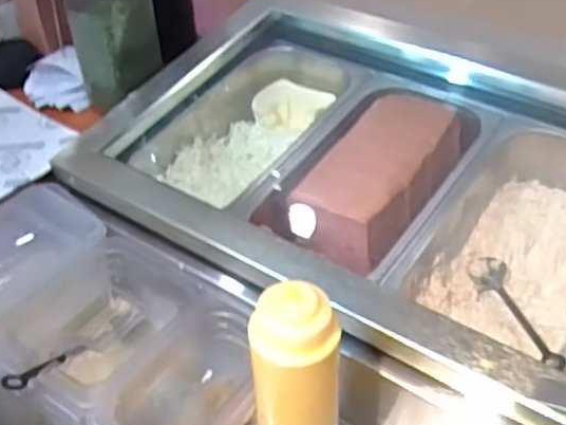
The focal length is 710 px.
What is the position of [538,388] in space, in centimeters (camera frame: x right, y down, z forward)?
(18.8, 13.0, 52.6)

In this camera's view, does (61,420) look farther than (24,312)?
No

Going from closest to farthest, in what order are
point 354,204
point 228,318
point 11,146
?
point 228,318 → point 354,204 → point 11,146

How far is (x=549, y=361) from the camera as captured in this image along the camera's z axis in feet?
1.918

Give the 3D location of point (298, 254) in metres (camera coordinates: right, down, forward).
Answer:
(0.014, 0.038, 0.647)

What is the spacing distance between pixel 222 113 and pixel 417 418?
1.495 feet

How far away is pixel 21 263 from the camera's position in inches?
27.82

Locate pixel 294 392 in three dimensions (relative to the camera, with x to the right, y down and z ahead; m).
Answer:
(0.008, 0.131, 0.522)

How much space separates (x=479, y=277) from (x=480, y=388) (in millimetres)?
203

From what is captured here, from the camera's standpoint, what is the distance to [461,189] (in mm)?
727

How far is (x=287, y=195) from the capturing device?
0.754 metres

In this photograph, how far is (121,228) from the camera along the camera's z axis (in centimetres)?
75.1

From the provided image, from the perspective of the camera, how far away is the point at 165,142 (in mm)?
866

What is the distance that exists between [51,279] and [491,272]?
45.0cm

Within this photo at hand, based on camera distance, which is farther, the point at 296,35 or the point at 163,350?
the point at 296,35

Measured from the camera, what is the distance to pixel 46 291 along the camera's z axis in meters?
0.695

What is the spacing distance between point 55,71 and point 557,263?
0.654 meters

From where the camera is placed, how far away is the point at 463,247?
76.1 cm

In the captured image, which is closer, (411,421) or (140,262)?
(411,421)

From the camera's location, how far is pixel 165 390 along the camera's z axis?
63.5 cm

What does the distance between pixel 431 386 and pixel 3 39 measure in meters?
0.751

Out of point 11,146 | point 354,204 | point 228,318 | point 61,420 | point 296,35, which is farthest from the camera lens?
point 296,35

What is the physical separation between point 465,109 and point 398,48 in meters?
0.172
